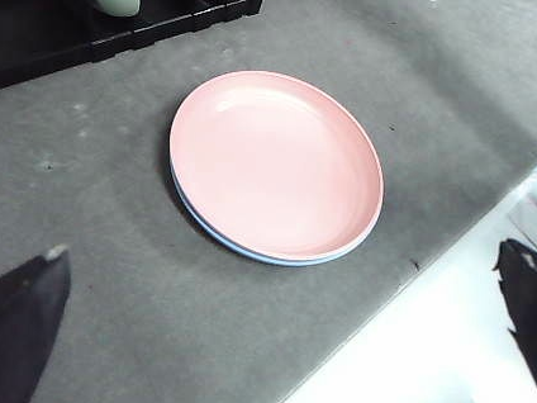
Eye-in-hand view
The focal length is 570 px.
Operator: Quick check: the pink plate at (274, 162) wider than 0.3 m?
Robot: Nope.
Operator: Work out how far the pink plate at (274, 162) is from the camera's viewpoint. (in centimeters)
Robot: About 54.3 cm.
